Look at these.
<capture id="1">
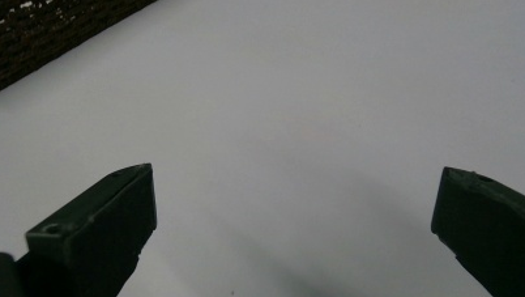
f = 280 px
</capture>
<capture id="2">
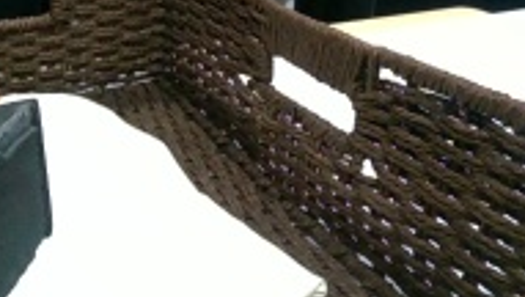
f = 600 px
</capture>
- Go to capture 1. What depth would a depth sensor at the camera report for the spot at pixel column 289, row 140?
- 0.207 m
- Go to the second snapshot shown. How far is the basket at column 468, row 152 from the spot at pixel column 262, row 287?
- 0.109 m
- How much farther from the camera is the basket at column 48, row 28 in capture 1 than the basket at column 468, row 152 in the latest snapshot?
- 0.083 m
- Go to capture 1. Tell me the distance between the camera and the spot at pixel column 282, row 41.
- 0.290 m
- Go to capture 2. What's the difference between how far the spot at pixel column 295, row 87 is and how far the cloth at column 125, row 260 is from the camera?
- 0.230 m
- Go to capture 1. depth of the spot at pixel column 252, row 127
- 0.219 m
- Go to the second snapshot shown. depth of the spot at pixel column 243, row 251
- 0.296 m
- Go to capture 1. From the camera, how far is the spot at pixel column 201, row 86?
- 0.261 m
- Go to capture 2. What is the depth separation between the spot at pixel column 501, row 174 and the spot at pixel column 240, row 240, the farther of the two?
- 0.068 m
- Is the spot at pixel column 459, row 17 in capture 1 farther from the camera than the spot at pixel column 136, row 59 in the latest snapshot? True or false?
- false
